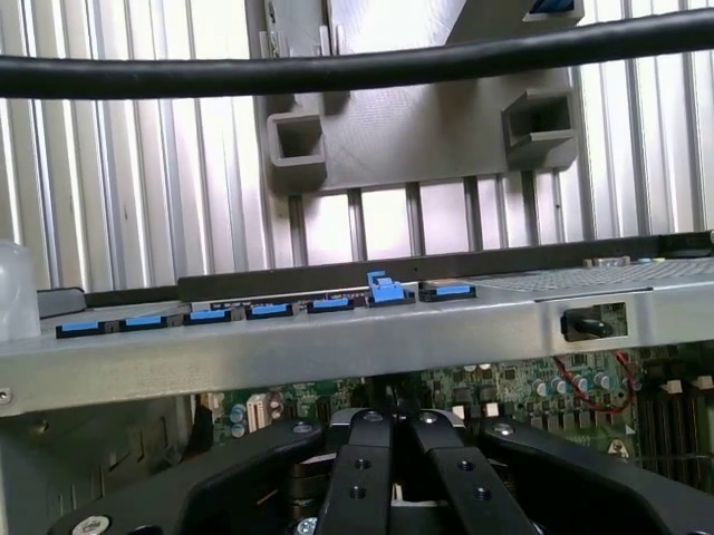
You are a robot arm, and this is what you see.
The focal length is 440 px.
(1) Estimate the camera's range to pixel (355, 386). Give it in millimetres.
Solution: about 276 mm
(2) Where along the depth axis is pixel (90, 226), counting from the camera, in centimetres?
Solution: about 28.9 cm
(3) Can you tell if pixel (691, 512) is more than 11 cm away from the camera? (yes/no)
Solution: no
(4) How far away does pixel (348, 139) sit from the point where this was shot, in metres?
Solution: about 0.289 m
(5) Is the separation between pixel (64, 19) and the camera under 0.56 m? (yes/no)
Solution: yes
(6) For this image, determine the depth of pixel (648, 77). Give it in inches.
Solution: about 11.9 in
